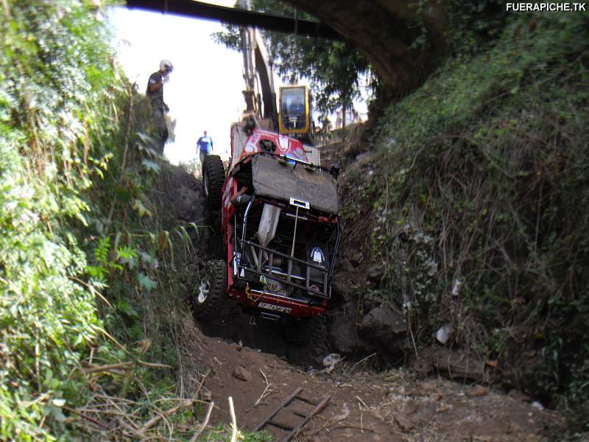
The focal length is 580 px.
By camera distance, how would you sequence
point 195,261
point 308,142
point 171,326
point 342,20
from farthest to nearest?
point 308,142, point 342,20, point 195,261, point 171,326

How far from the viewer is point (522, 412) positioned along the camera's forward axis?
6234mm

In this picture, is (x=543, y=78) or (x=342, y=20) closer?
(x=543, y=78)

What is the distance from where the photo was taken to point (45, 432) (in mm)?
3746

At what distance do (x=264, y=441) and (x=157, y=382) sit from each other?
1229 millimetres

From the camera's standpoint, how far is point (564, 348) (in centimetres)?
637

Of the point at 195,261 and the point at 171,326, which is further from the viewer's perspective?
the point at 195,261

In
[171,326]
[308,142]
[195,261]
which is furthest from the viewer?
[308,142]

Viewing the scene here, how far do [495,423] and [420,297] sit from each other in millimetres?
2365

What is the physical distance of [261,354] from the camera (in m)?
8.48

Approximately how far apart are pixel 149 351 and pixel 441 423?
333 cm

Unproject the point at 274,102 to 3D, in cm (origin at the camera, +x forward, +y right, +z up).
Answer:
(1736, -59, 356)

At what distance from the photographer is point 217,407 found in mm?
6328

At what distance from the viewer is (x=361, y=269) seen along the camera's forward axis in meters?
9.43

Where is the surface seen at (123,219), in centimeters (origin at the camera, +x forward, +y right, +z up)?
(578, -172, 1)

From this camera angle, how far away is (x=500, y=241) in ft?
24.7

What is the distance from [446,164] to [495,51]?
8.17 ft

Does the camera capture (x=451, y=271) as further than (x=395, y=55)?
No

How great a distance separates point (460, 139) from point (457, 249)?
1.70m

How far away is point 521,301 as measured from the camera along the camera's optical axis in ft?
23.1

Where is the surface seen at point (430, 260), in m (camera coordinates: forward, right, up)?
(8.25, 1.95, -0.56)

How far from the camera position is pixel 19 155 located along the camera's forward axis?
14.8 ft

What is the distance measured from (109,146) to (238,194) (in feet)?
11.1
